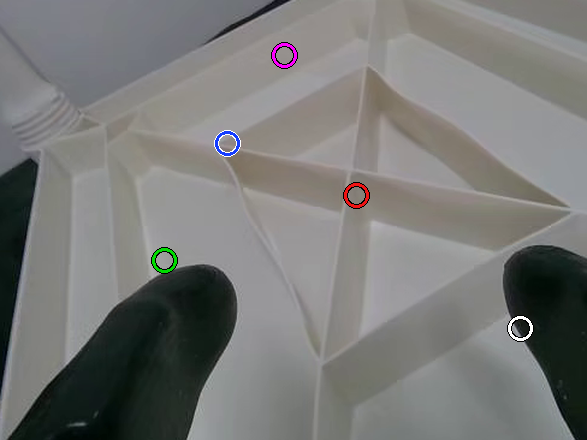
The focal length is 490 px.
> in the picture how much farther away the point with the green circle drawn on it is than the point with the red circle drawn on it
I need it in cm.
roughly 3.8 cm
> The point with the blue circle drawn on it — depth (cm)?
roughly 25.7 cm
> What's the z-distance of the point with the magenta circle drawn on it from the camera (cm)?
roughly 34.3 cm
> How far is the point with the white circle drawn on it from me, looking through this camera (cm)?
roughly 9.6 cm
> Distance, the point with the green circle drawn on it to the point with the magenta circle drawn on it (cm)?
roughly 17.9 cm
